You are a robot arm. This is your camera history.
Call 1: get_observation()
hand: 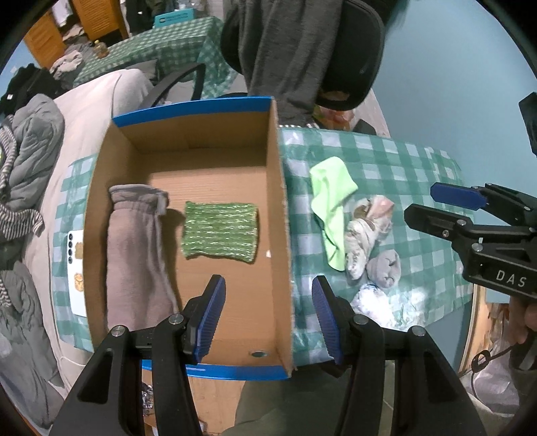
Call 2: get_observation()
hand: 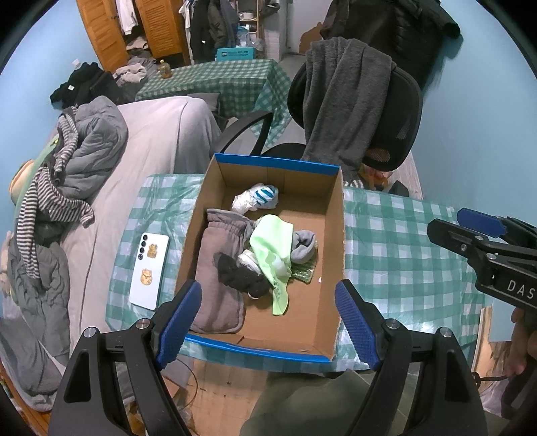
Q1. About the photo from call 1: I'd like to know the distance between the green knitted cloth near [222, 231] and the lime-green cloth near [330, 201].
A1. ~15.8 centimetres

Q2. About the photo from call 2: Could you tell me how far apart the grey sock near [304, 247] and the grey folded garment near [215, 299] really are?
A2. Just about 17.1 centimetres.

